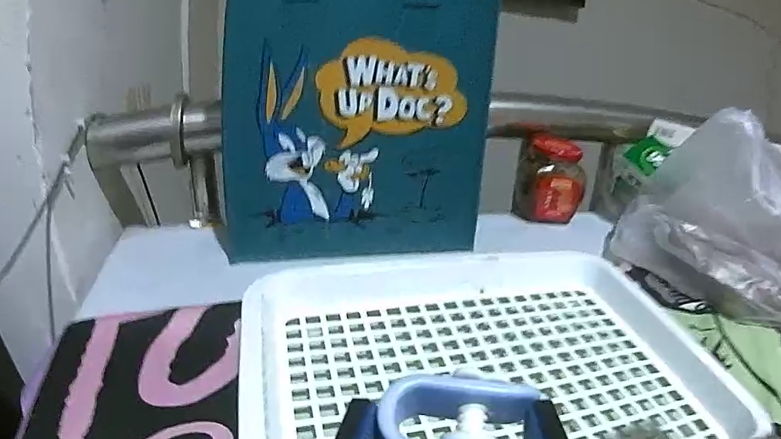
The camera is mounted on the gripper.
Which way should the wrist camera pan, right or left, to bring the red-lidded jar to the middle of the image?
(1) left
(2) right
Answer: 2
The red-lidded jar should sit in the middle of the final image. Adding canvas is not allowed, only trimming: which side, left or right?
(1) right
(2) left
Answer: 2
